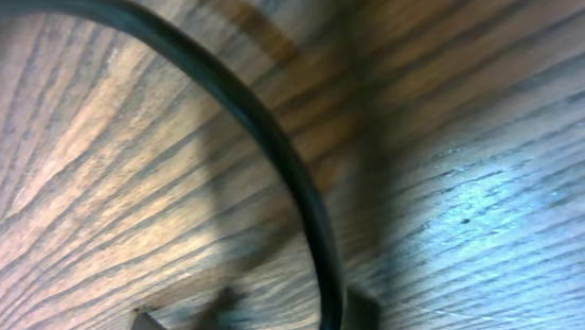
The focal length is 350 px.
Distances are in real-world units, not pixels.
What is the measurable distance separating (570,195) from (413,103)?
3.9cm

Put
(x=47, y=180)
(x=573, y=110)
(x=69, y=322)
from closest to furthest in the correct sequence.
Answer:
(x=573, y=110)
(x=47, y=180)
(x=69, y=322)

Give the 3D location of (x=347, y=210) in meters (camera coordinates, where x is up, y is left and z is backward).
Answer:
(-0.011, -0.014, -0.085)

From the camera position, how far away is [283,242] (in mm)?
97

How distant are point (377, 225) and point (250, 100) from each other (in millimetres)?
44

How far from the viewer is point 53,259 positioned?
0.131 m

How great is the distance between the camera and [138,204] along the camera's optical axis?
102 mm

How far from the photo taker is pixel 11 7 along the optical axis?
0.239ft

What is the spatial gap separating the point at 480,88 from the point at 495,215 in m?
0.031

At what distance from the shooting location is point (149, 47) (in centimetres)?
7.2

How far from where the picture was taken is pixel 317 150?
0.078 m

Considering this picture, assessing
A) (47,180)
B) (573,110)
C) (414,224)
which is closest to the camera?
(573,110)

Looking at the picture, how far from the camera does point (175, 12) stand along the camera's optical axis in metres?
0.067

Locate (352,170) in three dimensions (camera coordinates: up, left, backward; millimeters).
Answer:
(-1, -14, -79)

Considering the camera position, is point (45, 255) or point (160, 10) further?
point (45, 255)

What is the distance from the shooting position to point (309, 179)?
78mm

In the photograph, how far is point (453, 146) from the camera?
0.231ft

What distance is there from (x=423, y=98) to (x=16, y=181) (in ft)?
0.400

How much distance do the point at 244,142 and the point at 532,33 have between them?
0.193 feet

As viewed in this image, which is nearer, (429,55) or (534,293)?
(429,55)

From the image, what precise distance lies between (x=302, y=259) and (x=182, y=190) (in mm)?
39

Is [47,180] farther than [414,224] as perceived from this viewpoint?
Yes

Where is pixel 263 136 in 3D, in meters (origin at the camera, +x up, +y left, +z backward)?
(0.006, 0.006, -0.071)
